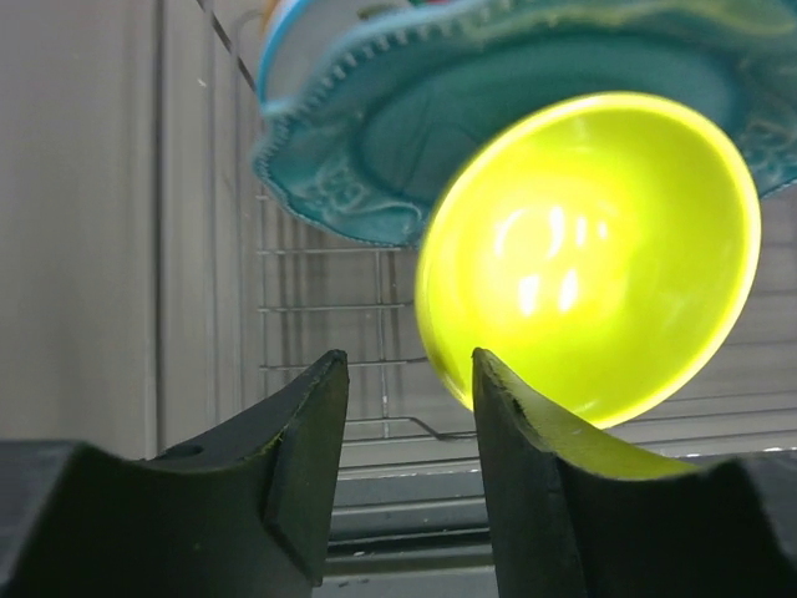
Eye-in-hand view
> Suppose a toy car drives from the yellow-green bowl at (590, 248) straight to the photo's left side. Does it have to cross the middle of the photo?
Yes
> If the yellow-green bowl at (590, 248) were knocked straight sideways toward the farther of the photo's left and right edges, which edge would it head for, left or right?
Left
